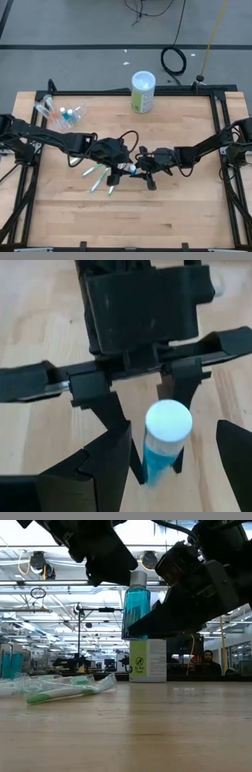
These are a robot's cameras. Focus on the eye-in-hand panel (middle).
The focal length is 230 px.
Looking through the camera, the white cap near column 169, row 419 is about 106mm away.
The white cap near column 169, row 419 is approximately 22mm in width.
